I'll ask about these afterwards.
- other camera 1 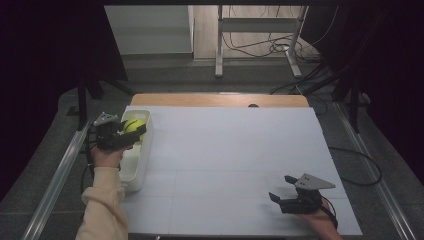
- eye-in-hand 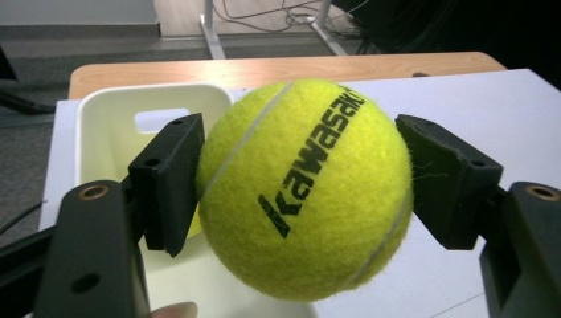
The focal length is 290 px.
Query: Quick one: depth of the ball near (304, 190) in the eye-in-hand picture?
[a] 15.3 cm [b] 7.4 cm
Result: b
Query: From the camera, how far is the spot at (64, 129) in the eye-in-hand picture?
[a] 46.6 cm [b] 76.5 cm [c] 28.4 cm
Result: c
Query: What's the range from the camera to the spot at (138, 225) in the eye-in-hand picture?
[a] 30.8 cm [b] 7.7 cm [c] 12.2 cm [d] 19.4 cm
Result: b
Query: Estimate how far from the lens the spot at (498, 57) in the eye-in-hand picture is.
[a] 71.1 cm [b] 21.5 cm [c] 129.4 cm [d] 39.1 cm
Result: c
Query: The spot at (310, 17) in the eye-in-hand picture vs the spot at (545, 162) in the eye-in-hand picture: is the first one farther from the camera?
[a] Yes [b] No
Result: a
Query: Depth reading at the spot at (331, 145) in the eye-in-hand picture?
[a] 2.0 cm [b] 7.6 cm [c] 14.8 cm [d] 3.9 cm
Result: b
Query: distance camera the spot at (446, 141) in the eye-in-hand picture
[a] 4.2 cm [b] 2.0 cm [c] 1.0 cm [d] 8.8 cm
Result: d
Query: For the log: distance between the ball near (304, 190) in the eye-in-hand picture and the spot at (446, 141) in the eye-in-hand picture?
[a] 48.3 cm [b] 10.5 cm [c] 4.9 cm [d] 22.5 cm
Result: c
